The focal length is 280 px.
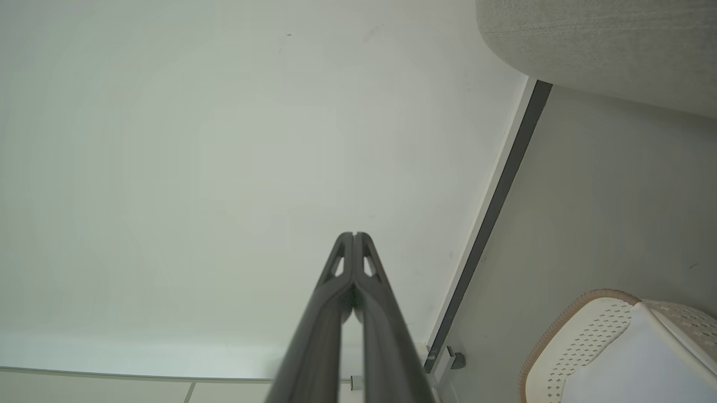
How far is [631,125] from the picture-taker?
0.441 m

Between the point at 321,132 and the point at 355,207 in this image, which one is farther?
the point at 355,207

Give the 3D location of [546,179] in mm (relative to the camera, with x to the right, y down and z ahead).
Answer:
(445, -99, 629)

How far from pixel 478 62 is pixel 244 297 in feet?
3.097

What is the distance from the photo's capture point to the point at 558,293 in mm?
581

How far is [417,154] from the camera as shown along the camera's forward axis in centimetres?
69.0

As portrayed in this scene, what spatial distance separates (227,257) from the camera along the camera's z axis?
0.821m

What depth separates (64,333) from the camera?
0.958 m

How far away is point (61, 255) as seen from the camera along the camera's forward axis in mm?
773

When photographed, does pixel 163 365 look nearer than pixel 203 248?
No

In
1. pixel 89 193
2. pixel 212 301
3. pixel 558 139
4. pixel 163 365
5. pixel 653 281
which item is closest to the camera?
pixel 653 281

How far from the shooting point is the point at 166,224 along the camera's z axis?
0.745m

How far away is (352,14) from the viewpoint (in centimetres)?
52.6

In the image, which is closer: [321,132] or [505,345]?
[321,132]

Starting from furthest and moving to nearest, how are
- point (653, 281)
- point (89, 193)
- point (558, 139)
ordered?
point (89, 193) > point (558, 139) > point (653, 281)

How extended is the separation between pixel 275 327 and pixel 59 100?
875 mm

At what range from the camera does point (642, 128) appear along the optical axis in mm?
424

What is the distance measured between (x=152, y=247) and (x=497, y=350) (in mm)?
1044

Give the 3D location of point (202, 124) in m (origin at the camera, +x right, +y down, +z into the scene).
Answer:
(-0.354, -0.224, 0.617)

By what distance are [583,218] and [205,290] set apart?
1.042 metres

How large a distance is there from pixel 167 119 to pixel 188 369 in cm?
103.0

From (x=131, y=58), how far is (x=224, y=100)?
0.194m

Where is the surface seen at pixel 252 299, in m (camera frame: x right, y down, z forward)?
(-0.356, 0.261, 0.921)
